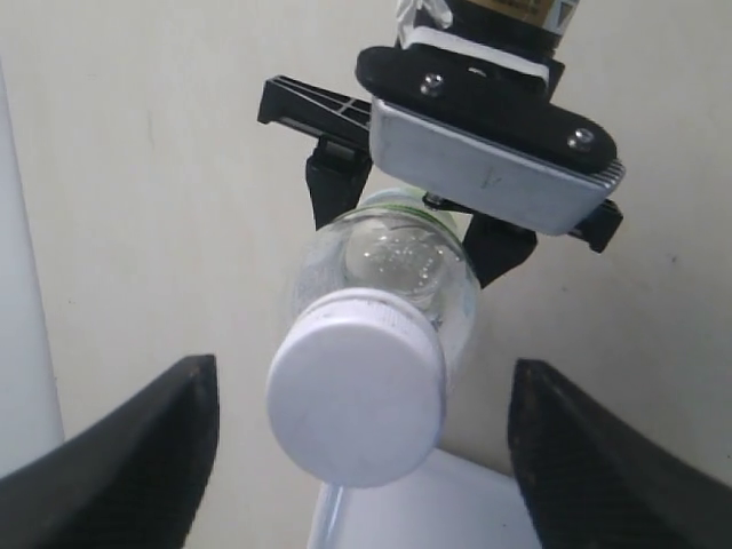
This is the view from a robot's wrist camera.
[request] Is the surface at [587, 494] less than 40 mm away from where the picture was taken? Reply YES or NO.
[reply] NO
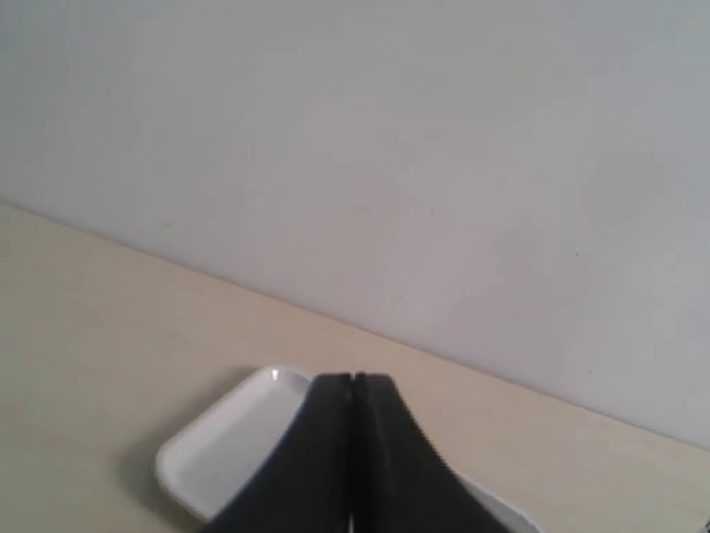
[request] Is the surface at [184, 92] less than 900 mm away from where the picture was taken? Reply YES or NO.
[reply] YES
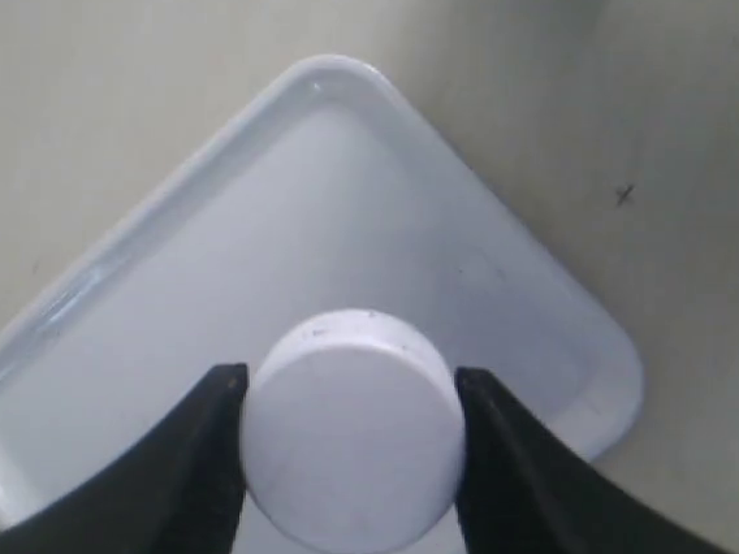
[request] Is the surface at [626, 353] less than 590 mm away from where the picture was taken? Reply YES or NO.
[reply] YES
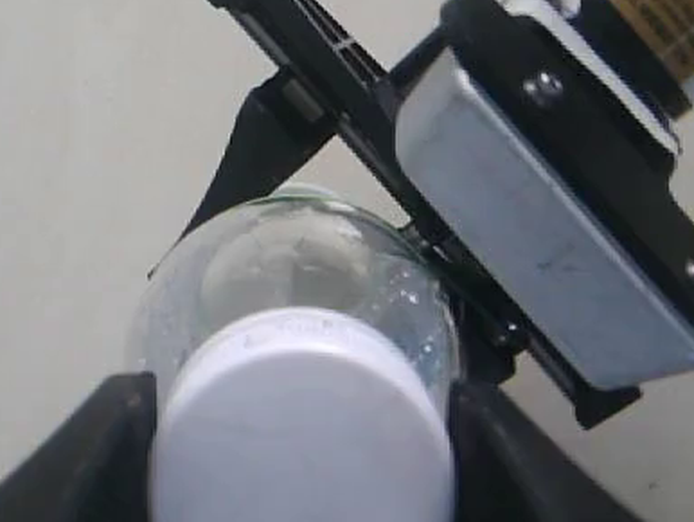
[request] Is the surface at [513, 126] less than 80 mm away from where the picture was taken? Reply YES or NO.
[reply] NO
